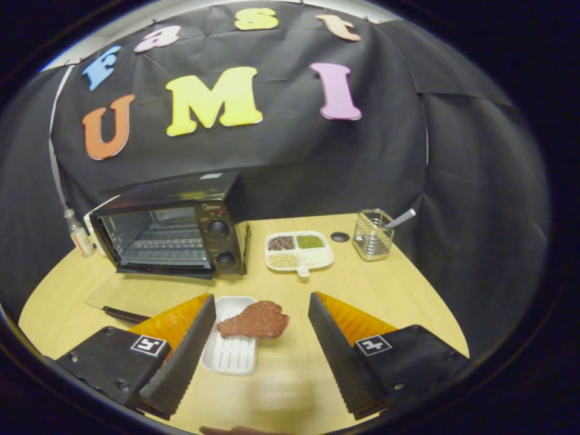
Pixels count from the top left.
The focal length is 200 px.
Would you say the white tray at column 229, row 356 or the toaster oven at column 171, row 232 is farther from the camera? toaster oven
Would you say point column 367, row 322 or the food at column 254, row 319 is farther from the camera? food at column 254, row 319
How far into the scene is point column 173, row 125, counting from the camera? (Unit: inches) 21.1
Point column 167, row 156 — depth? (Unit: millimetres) 575
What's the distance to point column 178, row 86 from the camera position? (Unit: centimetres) 46.8
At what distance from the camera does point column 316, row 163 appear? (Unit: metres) 0.665
